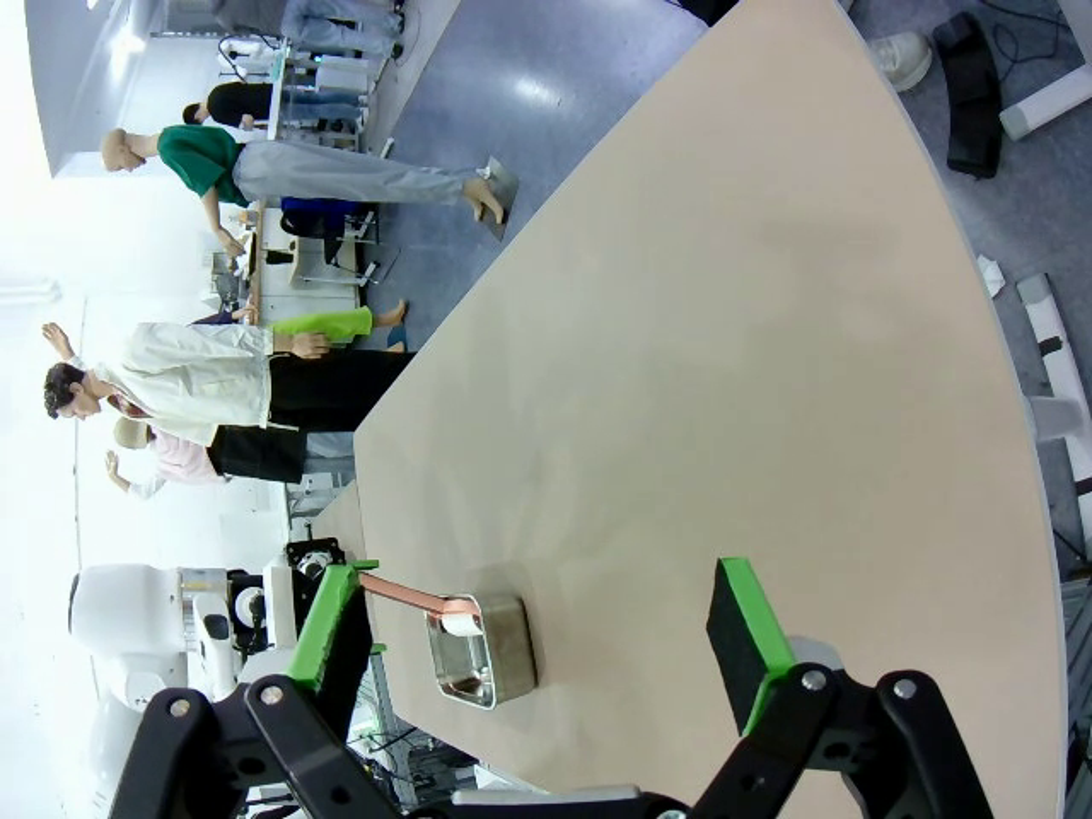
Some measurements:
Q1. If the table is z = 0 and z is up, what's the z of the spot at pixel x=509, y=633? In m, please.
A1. 0.025

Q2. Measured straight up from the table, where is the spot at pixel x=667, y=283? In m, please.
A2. 0.000

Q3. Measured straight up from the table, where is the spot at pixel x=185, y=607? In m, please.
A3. 0.343

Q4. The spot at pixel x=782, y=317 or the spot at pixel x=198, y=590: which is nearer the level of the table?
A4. spot at pixel x=782, y=317

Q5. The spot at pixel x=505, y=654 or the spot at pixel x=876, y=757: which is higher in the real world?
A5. spot at pixel x=876, y=757

